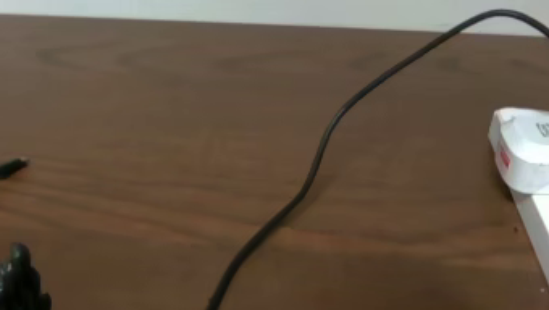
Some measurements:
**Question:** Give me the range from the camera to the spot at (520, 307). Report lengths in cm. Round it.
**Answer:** 29 centimeters

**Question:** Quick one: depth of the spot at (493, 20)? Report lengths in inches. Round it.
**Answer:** 23 inches

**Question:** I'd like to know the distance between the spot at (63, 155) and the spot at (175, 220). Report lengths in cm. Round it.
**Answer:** 12 centimeters

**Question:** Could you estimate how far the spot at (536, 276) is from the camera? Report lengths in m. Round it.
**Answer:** 0.31 meters

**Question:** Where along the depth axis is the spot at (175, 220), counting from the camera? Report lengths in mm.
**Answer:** 353 millimeters

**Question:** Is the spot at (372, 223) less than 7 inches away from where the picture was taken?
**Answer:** Nope

